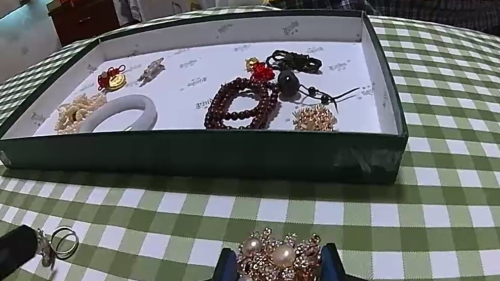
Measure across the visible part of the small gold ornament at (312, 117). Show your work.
Real size ≈ 2.8 cm
Edge pixels: (293, 117), (335, 117)
Size in pixels = 335 - 293 = 42 px
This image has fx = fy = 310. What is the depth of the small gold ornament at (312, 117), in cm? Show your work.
Depth = focal length * real size / size in pixels = 310 * 2.8 / 42 = 20.7 cm
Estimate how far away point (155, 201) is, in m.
0.168
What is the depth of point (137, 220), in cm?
16.0
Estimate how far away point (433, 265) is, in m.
0.126
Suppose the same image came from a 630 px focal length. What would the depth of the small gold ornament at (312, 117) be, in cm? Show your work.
Depth = focal length * real size / size in pixels = 630 * 2.8 / 42 = 42.0 cm
